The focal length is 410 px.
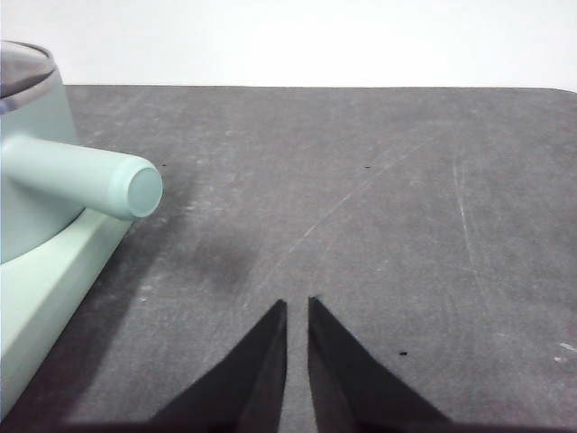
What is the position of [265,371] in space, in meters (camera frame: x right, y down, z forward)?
(-0.006, 0.032, 0.083)

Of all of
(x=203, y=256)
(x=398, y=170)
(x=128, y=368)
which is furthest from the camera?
(x=398, y=170)

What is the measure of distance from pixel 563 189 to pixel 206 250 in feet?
1.150

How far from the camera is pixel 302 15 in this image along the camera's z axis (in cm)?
62.2

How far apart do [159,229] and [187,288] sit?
0.081 meters

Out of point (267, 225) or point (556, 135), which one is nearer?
point (267, 225)

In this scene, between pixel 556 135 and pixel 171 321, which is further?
pixel 556 135

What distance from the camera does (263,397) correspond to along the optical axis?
82 millimetres

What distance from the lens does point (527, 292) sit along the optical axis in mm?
288

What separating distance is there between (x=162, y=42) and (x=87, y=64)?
5.36 inches

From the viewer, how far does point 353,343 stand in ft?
0.305

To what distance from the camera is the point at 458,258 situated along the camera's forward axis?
319mm

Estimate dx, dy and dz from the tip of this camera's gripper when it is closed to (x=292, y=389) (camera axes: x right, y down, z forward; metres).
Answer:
(-0.003, 0.067, 0.104)

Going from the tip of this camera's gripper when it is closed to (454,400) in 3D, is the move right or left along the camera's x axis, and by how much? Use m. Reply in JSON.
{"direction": "right", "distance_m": 0.085}

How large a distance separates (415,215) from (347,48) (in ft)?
1.249

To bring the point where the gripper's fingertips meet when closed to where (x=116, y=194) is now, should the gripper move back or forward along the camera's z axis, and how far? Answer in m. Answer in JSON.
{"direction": "forward", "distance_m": 0.062}

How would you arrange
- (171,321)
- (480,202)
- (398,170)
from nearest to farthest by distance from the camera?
(171,321) → (480,202) → (398,170)

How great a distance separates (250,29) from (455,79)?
0.338 m

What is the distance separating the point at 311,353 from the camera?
0.363 feet

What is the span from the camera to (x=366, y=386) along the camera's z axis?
0.075 m

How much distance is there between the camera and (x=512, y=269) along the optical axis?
1.009 feet

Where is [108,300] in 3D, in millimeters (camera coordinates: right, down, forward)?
(-128, 59, 280)

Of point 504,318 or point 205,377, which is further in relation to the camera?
point 504,318

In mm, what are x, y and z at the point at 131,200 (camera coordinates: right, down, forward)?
(-76, -7, 189)

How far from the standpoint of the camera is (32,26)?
2.128 ft

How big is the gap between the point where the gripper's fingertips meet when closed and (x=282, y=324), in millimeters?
19

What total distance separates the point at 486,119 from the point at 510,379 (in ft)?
1.377
